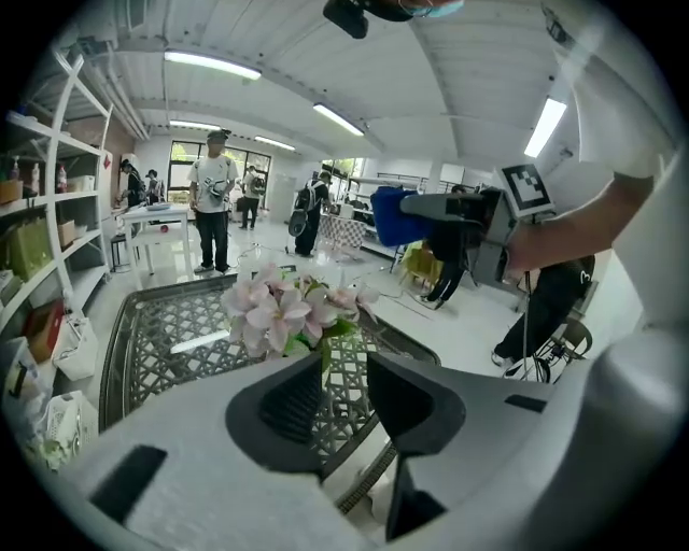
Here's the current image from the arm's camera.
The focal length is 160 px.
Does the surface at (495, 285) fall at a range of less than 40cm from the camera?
Yep.
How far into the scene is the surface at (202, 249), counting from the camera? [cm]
152.3cm.
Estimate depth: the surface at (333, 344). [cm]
36.2cm.
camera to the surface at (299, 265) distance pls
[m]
2.475m.
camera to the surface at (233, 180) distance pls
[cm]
134.8cm.
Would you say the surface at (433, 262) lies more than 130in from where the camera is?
Nope.
